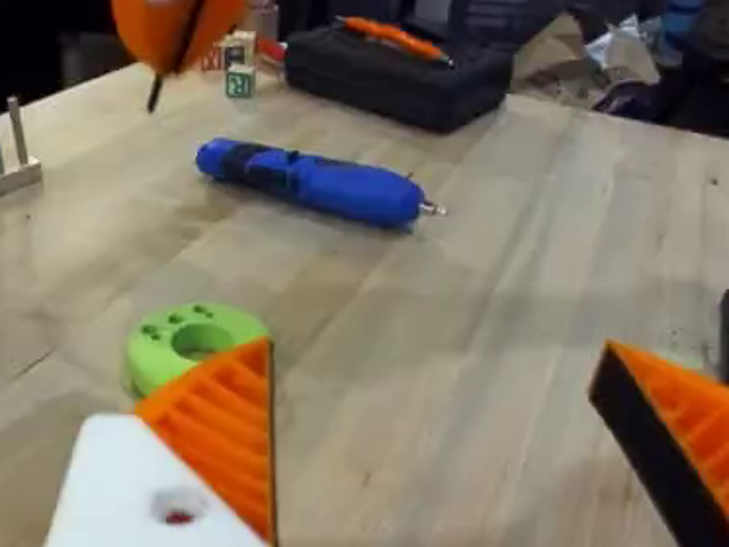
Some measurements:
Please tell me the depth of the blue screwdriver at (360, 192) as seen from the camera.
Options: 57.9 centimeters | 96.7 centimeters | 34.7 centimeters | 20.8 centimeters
57.9 centimeters
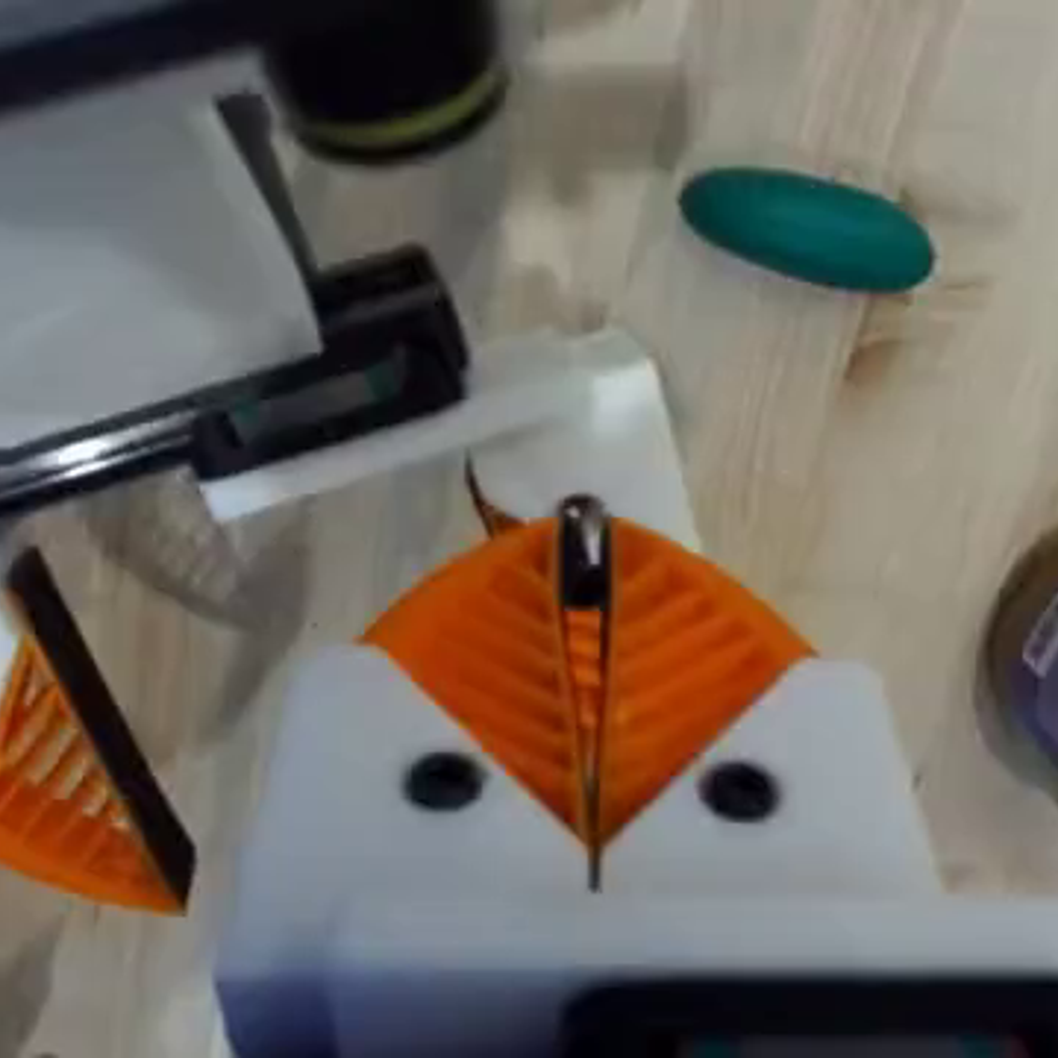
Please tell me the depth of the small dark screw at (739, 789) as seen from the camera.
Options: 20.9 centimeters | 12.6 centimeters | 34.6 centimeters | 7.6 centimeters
12.6 centimeters
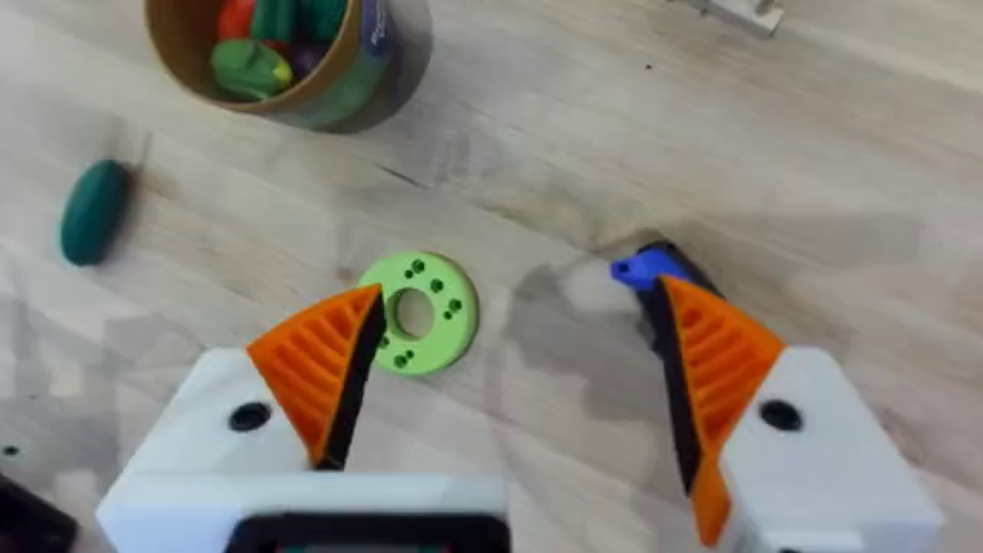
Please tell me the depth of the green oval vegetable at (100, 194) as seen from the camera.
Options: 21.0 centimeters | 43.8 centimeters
43.8 centimeters
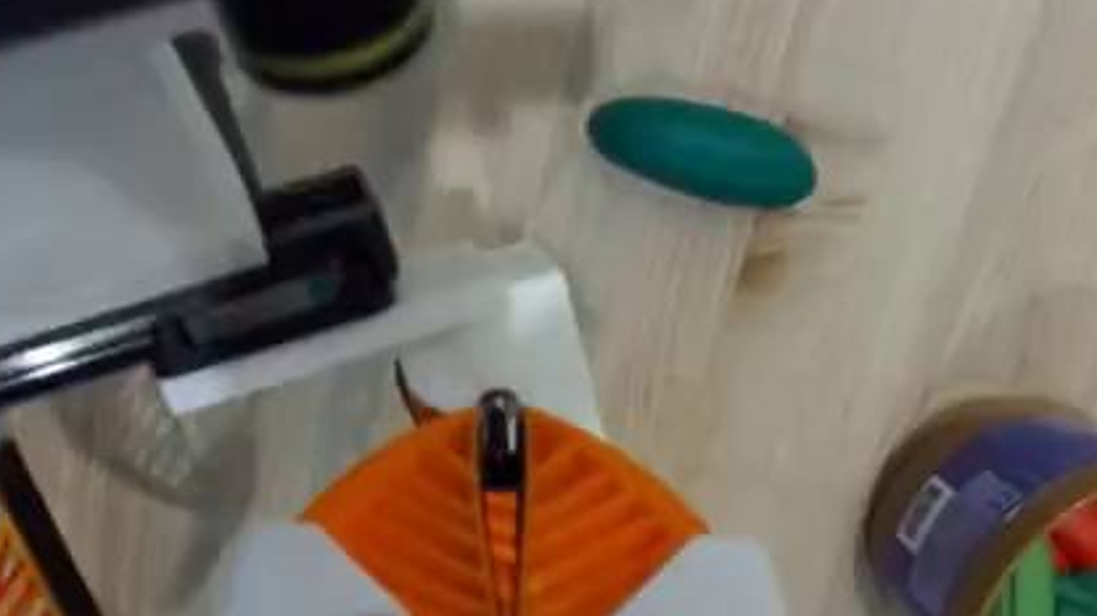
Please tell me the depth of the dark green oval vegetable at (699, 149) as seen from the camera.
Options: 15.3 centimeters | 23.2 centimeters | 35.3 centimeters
35.3 centimeters
